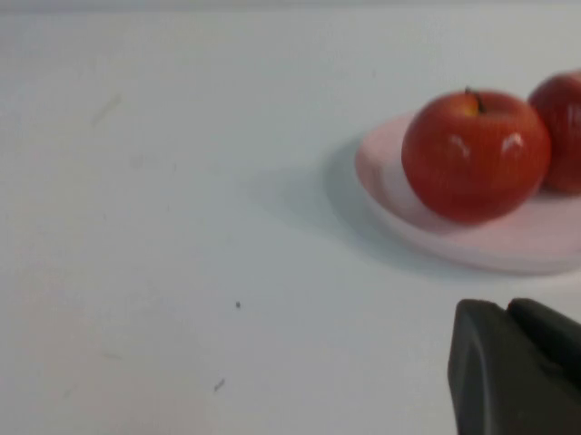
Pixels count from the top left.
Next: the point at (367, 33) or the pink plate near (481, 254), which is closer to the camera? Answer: The pink plate near (481, 254)
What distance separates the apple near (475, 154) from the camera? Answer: 29.0 cm
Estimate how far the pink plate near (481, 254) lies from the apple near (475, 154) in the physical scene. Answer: 5.3 cm
